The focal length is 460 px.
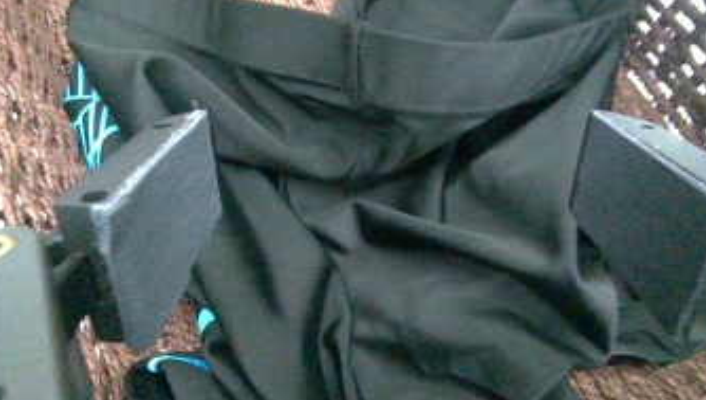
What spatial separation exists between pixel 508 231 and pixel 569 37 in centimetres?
6.9

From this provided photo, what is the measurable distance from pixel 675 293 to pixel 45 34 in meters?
0.27

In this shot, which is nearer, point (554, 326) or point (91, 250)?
point (91, 250)

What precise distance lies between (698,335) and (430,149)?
10.5 cm

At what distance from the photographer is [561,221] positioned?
143mm

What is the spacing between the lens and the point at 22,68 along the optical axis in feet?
0.62

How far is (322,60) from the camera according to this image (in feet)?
0.53

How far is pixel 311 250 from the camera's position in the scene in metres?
0.18

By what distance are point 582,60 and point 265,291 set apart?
5.83 inches

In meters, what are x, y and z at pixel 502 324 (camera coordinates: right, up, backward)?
(0.051, -0.042, -0.156)

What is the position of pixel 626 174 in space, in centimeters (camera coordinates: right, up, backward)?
(5.1, 0.5, -8.4)

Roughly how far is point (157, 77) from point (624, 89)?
20.5 centimetres

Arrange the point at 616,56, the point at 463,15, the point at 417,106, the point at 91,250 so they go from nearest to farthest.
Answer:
1. the point at 91,250
2. the point at 417,106
3. the point at 616,56
4. the point at 463,15

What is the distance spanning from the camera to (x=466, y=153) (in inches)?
7.24

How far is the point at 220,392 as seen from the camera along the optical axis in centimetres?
17.6

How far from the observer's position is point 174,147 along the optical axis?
8.5 centimetres

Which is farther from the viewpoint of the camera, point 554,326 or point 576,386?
point 576,386

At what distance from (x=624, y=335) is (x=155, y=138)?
17.9cm

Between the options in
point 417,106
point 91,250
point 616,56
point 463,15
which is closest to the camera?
point 91,250

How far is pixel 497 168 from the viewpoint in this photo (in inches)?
6.74

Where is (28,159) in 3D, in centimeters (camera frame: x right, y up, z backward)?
(-12.0, 1.5, -17.2)

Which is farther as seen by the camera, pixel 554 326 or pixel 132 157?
pixel 554 326

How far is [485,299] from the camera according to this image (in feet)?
0.52
